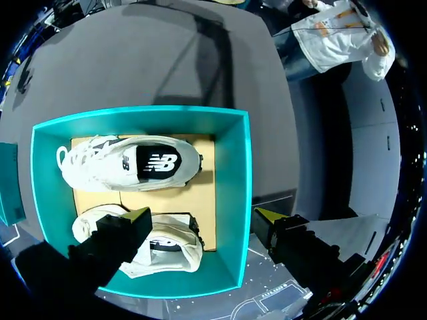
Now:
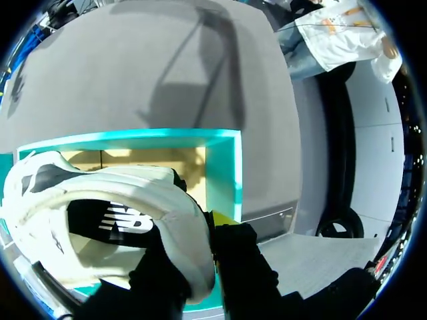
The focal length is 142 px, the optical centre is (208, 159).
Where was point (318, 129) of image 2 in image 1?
[314, 129]
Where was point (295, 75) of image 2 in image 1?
[291, 77]
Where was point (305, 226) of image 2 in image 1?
hidden
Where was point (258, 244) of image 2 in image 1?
hidden
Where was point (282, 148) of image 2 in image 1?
[280, 140]
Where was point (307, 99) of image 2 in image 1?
[303, 101]
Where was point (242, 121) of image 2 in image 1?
hidden
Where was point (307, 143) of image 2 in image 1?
[304, 143]
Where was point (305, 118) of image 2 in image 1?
[302, 119]
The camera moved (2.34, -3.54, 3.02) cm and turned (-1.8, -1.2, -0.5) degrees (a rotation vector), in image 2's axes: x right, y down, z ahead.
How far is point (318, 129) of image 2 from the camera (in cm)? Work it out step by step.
Same point in image 1: (314, 129)
Lens distortion: too large to triangulate
Depth ≈ 141.1 cm
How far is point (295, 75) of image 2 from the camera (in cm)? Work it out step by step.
Same point in image 1: (291, 77)
Lens distortion: too large to triangulate
Depth ≈ 64.3 cm
